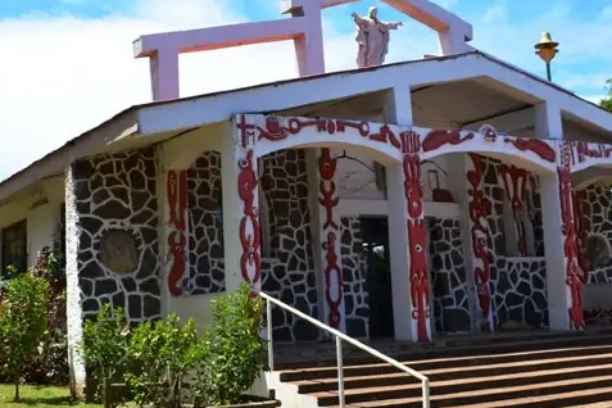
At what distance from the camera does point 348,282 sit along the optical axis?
15.0m

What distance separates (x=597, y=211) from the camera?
19028mm

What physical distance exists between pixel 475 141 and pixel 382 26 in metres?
2.53

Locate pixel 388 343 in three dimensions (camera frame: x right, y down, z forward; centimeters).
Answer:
(111, 190, 1271)

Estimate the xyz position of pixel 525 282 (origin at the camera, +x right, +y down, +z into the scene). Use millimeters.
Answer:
(3986, 1427, 17076)

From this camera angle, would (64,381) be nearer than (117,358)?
No

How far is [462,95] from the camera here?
52.2 feet

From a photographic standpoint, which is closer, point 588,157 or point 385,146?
point 385,146

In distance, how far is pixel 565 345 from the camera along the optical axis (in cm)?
1303

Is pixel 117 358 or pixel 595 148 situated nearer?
pixel 117 358

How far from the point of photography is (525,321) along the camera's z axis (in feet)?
55.6

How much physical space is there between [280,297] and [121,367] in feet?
14.3

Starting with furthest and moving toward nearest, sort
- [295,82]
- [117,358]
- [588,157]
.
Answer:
1. [588,157]
2. [295,82]
3. [117,358]

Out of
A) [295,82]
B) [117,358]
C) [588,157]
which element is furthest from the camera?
[588,157]

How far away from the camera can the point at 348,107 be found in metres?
14.5

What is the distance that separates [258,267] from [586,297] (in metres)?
8.89

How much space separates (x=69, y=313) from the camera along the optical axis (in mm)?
12218

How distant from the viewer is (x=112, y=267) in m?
12.1

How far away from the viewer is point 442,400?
10.1 meters

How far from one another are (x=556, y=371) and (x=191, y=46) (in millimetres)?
6670

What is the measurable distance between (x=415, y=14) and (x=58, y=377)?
814cm

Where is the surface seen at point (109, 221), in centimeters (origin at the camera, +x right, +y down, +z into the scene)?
(-265, 24, 1217)

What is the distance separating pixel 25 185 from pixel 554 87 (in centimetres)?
857
